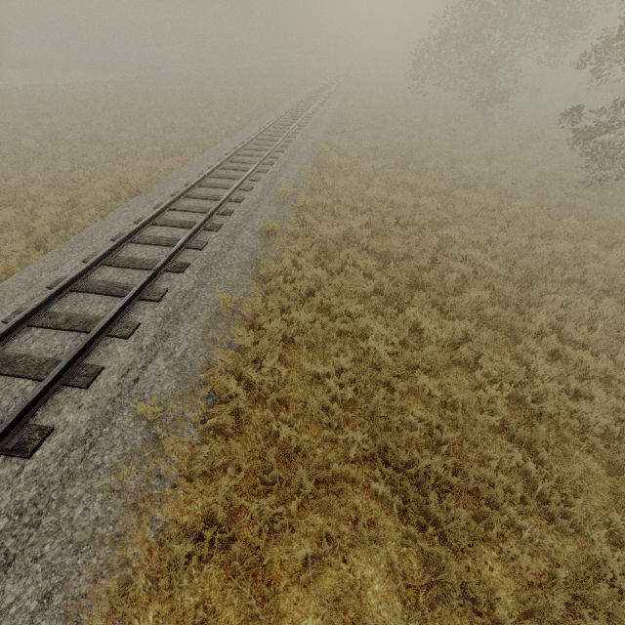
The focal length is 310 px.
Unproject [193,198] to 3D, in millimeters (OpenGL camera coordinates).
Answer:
(-4037, 3871, -10633)

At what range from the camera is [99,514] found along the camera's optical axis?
146 inches

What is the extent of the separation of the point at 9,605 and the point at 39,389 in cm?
249

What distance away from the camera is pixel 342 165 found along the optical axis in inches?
572

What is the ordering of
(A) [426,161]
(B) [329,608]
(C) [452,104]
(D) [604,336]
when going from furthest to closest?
(C) [452,104] → (A) [426,161] → (D) [604,336] → (B) [329,608]

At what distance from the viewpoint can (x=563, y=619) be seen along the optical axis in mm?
3381

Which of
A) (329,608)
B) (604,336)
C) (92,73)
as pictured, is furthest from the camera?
(92,73)

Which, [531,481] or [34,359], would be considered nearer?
[531,481]

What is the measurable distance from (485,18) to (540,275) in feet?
76.8

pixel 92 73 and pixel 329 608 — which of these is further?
pixel 92 73

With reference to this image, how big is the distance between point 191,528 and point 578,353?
7.04 m

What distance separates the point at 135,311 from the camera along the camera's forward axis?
623 cm

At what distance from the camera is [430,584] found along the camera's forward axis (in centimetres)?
375

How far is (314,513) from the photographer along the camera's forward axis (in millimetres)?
4277

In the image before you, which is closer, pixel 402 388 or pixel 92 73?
pixel 402 388

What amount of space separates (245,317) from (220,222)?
4077 mm

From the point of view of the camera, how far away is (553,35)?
22.4m

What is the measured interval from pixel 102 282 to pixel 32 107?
27941mm

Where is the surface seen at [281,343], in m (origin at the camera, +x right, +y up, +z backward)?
(-0.61, -0.61, -6.16)

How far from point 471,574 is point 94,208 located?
12521mm

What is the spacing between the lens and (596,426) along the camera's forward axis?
4895mm

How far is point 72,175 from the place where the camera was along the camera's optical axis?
13258mm
